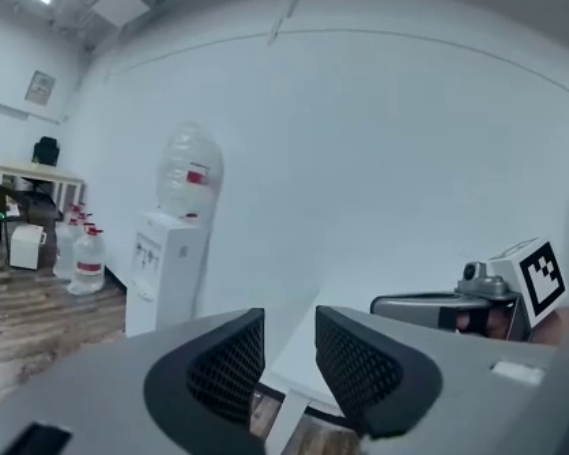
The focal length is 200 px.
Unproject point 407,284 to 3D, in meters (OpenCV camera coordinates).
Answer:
(0.550, 0.267, 0.843)

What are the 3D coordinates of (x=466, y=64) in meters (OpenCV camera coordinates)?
(0.974, -0.839, 0.665)

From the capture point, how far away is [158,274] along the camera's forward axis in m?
0.980

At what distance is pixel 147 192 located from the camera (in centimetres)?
146.8

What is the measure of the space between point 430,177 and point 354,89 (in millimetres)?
596

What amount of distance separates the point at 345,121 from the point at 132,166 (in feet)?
5.874

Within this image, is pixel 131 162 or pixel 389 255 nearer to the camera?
pixel 389 255

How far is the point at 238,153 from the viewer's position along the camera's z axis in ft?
3.777

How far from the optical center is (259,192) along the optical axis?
1.105m

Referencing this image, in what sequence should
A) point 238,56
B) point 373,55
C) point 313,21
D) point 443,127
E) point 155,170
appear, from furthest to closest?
1. point 155,170
2. point 238,56
3. point 313,21
4. point 373,55
5. point 443,127

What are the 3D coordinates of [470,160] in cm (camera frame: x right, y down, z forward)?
(85.7, -28.8, 71.6)

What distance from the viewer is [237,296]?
45.52 inches

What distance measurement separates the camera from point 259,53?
1.105 meters

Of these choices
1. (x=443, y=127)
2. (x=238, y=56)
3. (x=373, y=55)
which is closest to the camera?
(x=443, y=127)

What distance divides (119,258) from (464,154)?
102.27 inches

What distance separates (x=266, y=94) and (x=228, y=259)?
1.010 metres

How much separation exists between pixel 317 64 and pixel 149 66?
6.397 ft

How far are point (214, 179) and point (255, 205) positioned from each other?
314 millimetres

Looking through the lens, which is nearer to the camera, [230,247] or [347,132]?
[347,132]

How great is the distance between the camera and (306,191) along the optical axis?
1008 millimetres

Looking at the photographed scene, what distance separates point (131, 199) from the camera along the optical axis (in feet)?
5.119

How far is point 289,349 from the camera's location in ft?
3.419
